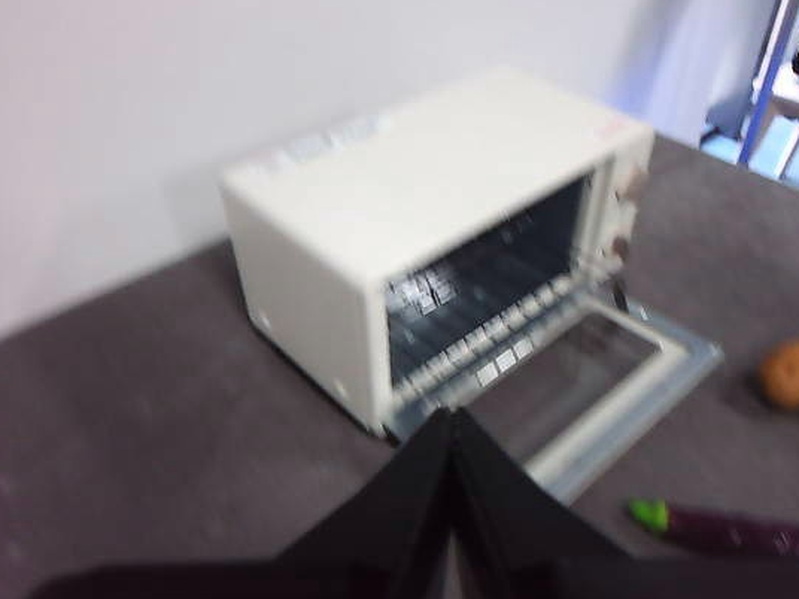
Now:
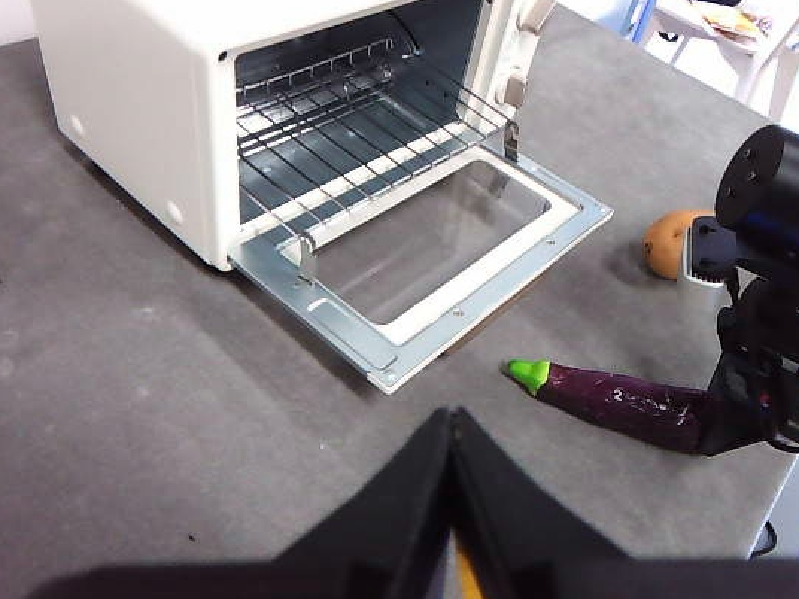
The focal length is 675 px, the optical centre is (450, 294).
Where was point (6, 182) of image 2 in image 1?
[213, 365]
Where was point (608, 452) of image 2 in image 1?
hidden
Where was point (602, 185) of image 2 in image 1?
[715, 316]
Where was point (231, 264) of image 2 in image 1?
[386, 431]
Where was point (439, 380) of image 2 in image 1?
hidden
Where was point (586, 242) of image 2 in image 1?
[701, 377]
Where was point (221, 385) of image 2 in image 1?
hidden
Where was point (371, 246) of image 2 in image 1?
[500, 397]
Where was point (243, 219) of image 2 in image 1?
[394, 393]
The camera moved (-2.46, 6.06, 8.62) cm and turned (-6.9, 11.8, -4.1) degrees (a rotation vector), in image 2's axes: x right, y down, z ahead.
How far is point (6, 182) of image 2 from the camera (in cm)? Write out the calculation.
Match in image 1: (213, 365)
Lens distortion: small
Without the rotation = (213, 365) rotated by (6.9, -11.8, 4.1) degrees = (41, 262)
Disparity in y = 262 - 182 = 80 px
Pixels from centre = 262 - 294 = -32 px
Depth = (focal length · move down - pixels from centre · move ahead) / disparity = (675 · 6.06 - (-32) · 8.62) / 80 = (4090.5 - (-275.84)) / 80 = 4366.34 / 80 = 54.6 cm
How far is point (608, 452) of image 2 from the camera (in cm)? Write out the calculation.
Match in image 1: hidden, so can't triangulate
Depth by eye ≈ 48.1 cm
